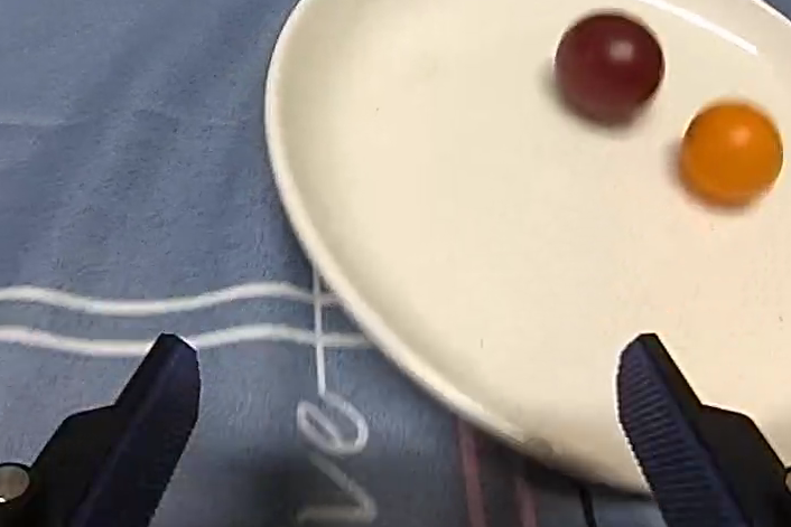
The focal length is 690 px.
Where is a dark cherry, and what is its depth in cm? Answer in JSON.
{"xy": [605, 63], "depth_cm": 24.3}
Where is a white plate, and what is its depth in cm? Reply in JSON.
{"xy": [500, 240], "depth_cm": 21.8}
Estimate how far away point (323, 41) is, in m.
0.23
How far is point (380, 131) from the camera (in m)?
0.24
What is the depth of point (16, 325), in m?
0.17
